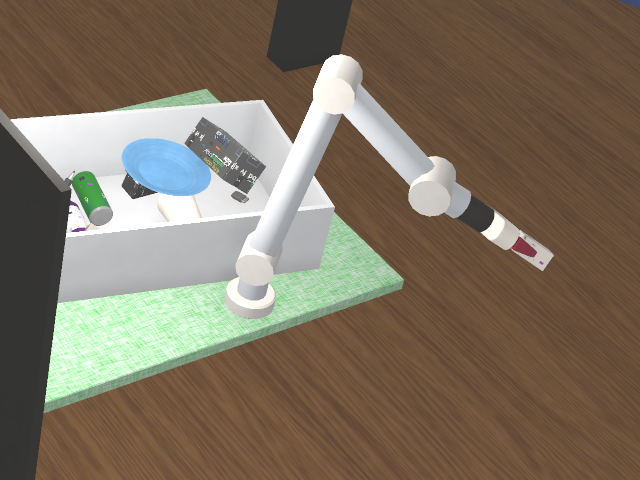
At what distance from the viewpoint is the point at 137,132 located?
3419 millimetres

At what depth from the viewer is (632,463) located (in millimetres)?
4368

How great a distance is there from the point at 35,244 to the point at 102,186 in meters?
0.757

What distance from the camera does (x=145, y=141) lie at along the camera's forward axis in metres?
3.337

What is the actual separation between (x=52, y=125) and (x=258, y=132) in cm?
48.6

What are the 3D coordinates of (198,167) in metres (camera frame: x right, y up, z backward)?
(-0.261, 0.156, -3.336)

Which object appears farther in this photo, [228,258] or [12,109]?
[12,109]

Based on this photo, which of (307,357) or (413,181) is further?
(307,357)

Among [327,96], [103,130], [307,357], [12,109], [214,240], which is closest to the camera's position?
[327,96]

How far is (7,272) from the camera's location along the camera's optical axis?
9.204 ft

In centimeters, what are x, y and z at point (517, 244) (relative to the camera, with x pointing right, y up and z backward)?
(37.2, -0.8, -292.2)

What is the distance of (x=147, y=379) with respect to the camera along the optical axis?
13.925 ft

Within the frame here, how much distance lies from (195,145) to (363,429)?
48.21 inches

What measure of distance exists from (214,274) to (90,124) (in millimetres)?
438

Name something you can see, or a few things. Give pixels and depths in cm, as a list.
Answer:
- box (225,155): 325.3 cm
- plate (166,167): 331.7 cm

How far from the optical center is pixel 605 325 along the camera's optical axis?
4.838m

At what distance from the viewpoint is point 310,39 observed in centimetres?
560.4

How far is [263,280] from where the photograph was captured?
10.247 ft
